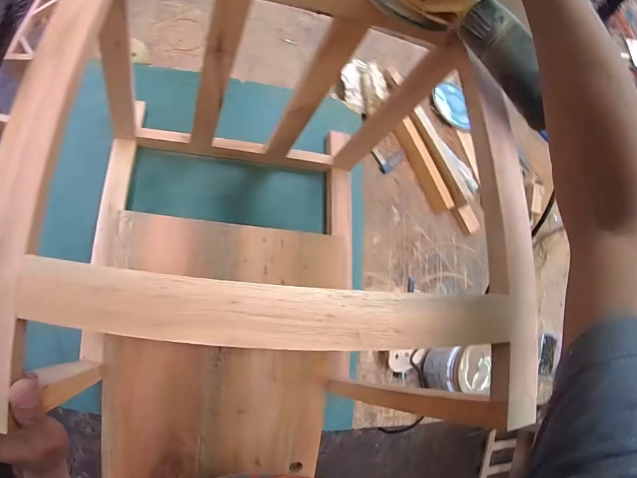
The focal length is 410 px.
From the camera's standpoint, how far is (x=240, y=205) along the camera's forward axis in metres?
0.729

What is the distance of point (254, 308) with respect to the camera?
247mm

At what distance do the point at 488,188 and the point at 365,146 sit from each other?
1.158 ft

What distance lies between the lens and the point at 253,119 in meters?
0.796

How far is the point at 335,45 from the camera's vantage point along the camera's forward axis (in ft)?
1.446

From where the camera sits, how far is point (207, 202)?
0.701m

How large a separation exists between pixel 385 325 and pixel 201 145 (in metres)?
0.514

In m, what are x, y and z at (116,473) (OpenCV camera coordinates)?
(-0.316, 0.404, 0.537)

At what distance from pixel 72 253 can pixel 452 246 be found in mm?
797

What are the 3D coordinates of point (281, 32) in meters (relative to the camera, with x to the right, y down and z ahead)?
(-0.076, -0.488, 0.879)

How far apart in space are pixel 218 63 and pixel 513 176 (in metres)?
0.368

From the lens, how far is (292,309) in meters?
0.256

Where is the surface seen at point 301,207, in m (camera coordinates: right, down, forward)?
(-0.032, -0.060, 0.765)

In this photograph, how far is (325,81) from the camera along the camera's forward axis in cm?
49.6

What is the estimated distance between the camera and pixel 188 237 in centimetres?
60.3

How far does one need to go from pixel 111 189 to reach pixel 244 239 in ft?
0.799

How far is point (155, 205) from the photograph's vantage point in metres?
0.672
